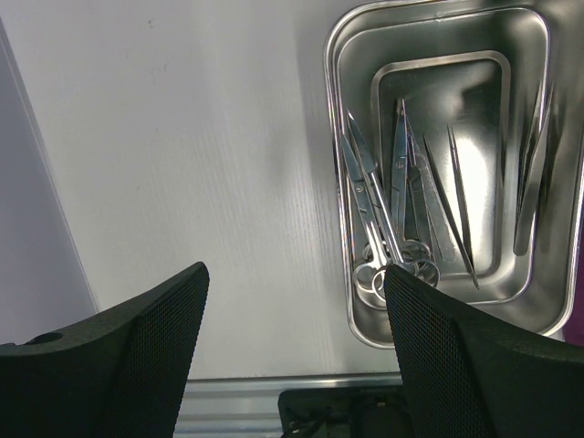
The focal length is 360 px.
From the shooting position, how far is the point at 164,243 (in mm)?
316

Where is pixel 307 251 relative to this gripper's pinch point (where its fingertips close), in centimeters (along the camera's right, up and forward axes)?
(0.9, -0.5, 15.5)

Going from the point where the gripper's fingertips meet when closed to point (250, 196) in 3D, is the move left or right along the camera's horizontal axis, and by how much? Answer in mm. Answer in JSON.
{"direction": "left", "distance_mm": 38}

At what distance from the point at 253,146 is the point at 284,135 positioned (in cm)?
2.6

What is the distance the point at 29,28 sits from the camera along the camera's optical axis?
0.270 m

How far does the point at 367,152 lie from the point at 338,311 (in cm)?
14.3

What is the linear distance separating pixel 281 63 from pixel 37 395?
252 mm

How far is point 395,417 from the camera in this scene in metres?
0.308

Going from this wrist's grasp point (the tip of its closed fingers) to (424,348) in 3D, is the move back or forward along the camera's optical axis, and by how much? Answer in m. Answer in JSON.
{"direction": "back", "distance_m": 0.048}

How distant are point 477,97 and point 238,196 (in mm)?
195

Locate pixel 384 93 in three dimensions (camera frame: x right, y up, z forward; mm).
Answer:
(63, 93, 258)

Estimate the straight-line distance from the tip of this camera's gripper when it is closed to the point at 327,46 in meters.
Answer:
0.144

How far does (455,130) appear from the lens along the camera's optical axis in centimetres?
26.0

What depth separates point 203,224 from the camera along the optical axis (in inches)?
12.07

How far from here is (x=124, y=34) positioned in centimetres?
26.4

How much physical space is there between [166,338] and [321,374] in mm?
273

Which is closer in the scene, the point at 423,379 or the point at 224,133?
the point at 423,379

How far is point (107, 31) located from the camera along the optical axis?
265 millimetres

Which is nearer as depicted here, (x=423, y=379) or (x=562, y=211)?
(x=423, y=379)

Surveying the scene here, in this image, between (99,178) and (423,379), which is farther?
(99,178)

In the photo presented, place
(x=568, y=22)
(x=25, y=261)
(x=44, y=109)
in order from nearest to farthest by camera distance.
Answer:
(x=568, y=22) < (x=44, y=109) < (x=25, y=261)

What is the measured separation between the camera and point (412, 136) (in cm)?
26.4

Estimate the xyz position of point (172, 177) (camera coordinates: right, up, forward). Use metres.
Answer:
(-0.105, 0.037, 0.296)

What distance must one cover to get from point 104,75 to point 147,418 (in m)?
0.272

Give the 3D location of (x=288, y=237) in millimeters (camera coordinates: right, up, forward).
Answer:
(-8, -14, 302)

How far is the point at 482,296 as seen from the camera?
298 millimetres

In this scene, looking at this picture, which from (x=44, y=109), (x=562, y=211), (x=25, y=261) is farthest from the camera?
(x=25, y=261)
